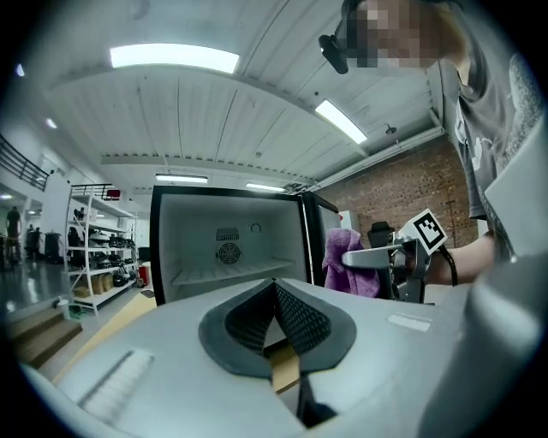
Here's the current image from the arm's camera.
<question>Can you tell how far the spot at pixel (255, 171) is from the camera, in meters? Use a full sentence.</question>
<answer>The depth of the spot at pixel (255, 171) is 3.027 m.</answer>
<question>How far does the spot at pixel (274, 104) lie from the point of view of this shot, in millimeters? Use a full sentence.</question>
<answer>The estimated depth of the spot at pixel (274, 104) from the camera is 1403 mm.</answer>
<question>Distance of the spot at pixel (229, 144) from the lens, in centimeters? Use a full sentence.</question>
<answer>The spot at pixel (229, 144) appears at a camera distance of 208.0 cm.</answer>
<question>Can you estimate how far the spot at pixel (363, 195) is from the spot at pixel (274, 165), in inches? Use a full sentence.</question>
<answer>The distance of the spot at pixel (274, 165) from the spot at pixel (363, 195) is about 88.4 in.</answer>
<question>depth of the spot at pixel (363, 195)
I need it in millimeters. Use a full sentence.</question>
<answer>The depth of the spot at pixel (363, 195) is 2681 mm.</answer>
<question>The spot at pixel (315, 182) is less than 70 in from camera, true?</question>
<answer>No.</answer>
